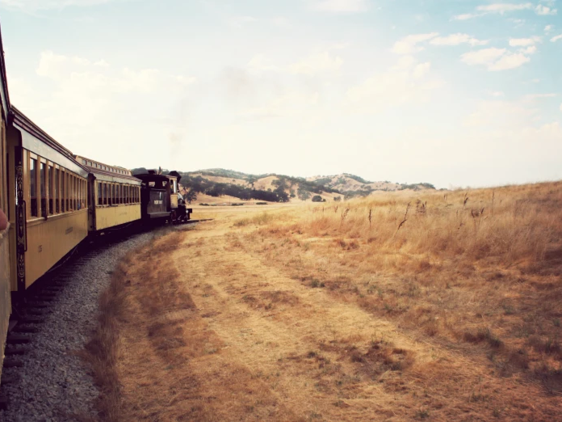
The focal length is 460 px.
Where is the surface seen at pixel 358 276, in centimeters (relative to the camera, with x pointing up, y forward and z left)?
(-146, 1020, -171)

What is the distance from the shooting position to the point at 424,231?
12174 millimetres

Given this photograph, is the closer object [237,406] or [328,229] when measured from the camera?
[237,406]

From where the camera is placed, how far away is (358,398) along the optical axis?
502 centimetres

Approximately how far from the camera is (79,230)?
1222 centimetres

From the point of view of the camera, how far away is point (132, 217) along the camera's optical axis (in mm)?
22108

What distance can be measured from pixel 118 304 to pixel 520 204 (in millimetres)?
12647

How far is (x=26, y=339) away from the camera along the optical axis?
6.28 m

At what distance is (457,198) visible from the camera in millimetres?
21397

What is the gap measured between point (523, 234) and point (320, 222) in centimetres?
863

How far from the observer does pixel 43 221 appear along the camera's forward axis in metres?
7.40

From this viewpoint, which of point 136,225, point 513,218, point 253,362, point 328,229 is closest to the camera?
point 253,362

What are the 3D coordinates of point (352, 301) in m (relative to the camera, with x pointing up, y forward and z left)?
(-1.68, 8.56, -1.33)

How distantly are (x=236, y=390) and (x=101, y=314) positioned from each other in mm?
4086

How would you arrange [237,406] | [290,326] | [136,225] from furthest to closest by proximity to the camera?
[136,225], [290,326], [237,406]

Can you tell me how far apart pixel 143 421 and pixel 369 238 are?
32.4 ft

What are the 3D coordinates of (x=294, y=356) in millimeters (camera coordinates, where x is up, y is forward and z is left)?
(-1991, 6294, -182)

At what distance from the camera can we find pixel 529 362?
218 inches

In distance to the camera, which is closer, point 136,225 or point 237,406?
point 237,406

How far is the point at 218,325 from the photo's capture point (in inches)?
308

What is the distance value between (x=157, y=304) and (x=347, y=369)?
4842 millimetres

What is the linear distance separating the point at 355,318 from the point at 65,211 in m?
6.38

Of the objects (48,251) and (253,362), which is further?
(48,251)
